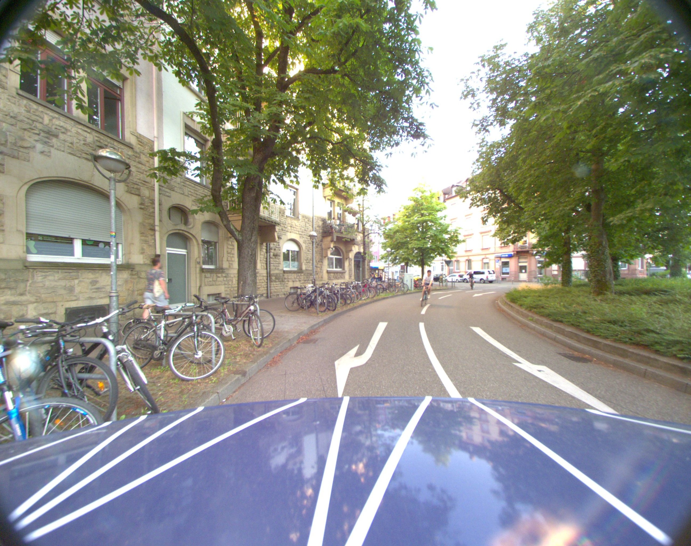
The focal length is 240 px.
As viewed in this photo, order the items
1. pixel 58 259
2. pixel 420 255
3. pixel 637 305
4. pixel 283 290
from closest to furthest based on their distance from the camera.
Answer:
pixel 58 259 → pixel 637 305 → pixel 283 290 → pixel 420 255

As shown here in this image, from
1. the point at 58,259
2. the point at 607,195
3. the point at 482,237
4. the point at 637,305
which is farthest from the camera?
the point at 482,237

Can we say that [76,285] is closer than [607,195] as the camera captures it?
Yes

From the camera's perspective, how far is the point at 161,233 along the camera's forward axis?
27.0 ft

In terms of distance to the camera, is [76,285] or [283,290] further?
[283,290]

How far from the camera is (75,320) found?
6080 mm

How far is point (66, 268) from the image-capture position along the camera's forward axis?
6053 mm

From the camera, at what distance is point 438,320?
862 cm

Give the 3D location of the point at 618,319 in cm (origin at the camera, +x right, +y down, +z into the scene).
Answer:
(641, 104, 574)

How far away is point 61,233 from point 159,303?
2789 mm

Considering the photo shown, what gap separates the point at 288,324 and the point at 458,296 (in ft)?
42.8

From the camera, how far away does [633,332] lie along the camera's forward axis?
4.93 meters

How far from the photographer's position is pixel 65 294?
5812 mm

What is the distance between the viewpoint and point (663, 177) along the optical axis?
490 centimetres

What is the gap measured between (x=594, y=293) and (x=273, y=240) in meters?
14.2

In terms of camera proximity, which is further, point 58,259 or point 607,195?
point 607,195

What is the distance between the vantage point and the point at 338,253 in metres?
22.2

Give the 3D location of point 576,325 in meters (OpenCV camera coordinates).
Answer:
(5.56, 1.19, 5.89)

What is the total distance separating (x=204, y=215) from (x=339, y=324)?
16.7 ft

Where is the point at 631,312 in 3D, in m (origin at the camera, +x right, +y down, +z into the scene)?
(7.09, 0.91, 6.03)

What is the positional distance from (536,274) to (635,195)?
114 feet

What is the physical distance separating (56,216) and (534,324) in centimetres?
1293

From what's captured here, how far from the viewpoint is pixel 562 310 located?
24.2 ft
